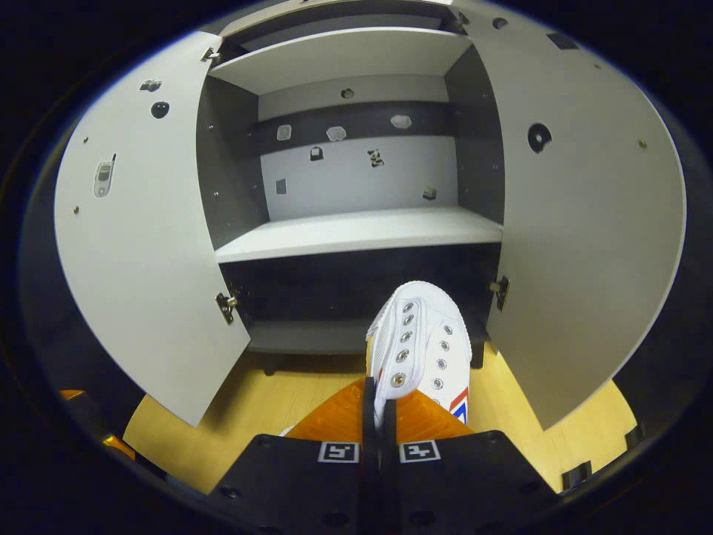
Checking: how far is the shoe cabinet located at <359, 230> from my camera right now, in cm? 36.6
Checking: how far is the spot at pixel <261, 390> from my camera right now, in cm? 42.5
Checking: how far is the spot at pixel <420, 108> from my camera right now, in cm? 43.2
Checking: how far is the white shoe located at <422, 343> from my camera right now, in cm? 13.8
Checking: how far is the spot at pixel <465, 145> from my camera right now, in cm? 41.2
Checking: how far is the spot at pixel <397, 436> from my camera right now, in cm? 7.3
